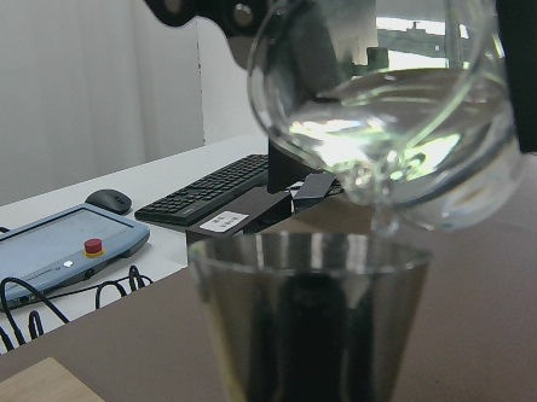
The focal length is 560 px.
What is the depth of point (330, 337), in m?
0.110
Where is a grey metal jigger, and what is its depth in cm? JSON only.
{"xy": [312, 338], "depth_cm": 10.9}
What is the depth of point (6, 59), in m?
2.469
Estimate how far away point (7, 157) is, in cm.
254.9
